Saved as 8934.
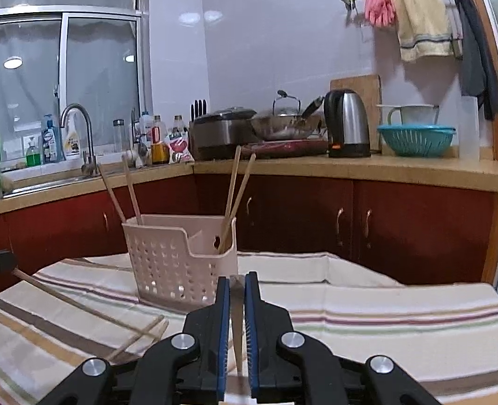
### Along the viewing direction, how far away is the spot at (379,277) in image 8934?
56.1 centimetres

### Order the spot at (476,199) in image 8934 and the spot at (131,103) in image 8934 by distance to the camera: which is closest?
the spot at (476,199) in image 8934

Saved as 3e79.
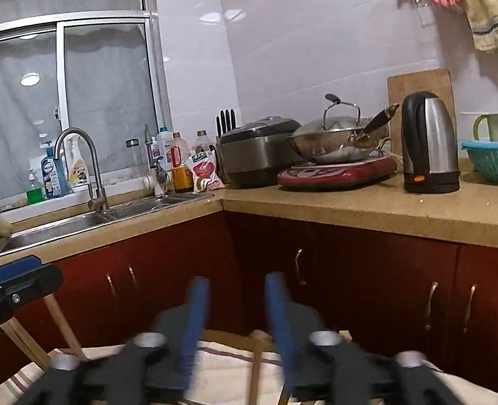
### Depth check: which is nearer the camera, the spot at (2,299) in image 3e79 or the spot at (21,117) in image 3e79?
the spot at (2,299) in image 3e79

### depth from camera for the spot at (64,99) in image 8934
132.2 centimetres

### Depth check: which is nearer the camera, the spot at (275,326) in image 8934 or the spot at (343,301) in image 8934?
the spot at (275,326) in image 8934

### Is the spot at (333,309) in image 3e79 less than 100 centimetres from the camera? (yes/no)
yes

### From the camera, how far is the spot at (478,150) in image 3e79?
53.8 centimetres

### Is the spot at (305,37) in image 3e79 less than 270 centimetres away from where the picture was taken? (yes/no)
yes

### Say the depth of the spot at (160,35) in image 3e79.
134.3 centimetres

